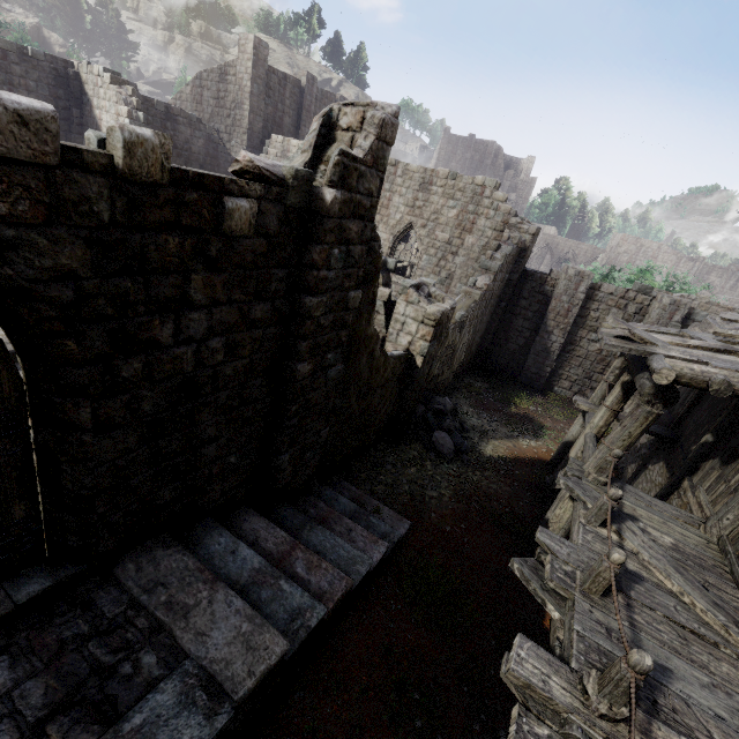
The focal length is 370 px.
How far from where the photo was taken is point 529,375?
1997cm

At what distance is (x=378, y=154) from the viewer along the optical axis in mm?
5289

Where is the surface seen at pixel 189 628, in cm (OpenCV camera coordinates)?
(-207, 299, 426)

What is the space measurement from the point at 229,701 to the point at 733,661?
601cm

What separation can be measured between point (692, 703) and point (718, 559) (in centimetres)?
335

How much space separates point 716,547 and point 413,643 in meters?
5.59

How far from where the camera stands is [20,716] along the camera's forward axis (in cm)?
337

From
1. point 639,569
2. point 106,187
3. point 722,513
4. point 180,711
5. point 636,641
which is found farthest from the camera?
point 722,513

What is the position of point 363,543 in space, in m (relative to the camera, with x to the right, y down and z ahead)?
(-0.12, 3.31, 7.03)

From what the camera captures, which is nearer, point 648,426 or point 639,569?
point 639,569

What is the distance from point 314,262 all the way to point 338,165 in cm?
125

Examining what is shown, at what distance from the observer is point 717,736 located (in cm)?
376

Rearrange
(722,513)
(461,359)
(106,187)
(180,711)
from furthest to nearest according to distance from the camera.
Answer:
1. (461,359)
2. (722,513)
3. (180,711)
4. (106,187)

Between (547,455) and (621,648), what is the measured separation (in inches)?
381

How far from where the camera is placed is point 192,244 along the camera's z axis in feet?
12.5

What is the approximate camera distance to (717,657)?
4578 millimetres

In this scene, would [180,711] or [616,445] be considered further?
[616,445]

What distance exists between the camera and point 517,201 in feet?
249

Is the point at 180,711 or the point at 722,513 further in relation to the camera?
the point at 722,513

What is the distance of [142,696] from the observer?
3.69m

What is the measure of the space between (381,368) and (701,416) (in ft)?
27.6

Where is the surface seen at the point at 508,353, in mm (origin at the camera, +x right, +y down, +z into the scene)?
(7649, -857, 20312)

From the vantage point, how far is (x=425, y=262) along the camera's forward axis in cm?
2023
